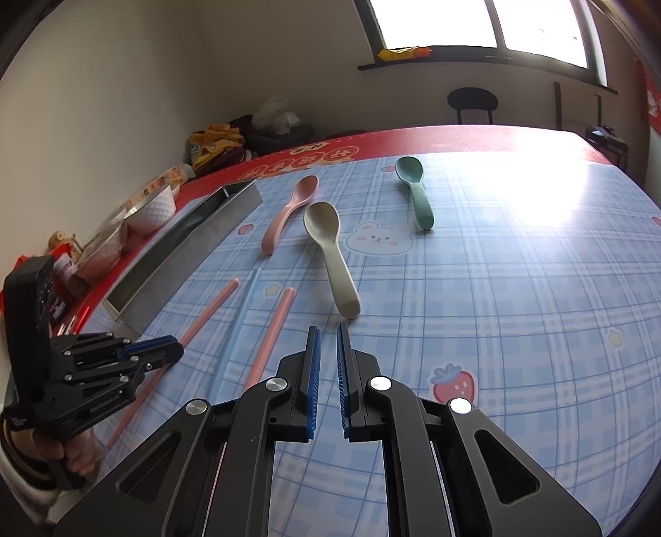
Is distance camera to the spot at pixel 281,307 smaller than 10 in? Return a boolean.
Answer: true
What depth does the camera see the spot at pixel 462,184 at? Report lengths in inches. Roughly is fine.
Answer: The camera is 10 in from the spot at pixel 462,184.
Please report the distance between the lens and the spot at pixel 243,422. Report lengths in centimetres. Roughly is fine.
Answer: 6 cm.
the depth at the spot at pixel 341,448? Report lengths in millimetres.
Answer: The depth is 112 mm.
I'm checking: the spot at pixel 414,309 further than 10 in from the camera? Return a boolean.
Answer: false
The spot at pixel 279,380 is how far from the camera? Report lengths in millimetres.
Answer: Around 79 mm.
